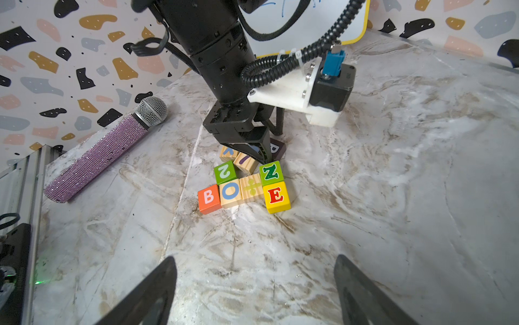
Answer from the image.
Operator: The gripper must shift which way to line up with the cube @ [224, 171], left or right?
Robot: Left.
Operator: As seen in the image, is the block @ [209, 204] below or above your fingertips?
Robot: Above.
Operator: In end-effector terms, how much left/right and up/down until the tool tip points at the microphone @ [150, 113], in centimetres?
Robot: Left by 20.2 cm; up by 1.0 cm.
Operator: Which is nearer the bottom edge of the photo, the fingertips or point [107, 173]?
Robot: The fingertips.
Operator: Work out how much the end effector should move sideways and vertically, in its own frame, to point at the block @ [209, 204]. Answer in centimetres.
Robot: Left by 6.2 cm; down by 6.7 cm.
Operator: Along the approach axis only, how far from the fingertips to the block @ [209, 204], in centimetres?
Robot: 12.8 cm.
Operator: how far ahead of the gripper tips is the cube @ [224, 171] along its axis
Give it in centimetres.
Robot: 16.5 cm.
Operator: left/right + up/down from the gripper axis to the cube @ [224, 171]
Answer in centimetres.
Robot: Left by 4.7 cm; down by 4.0 cm.
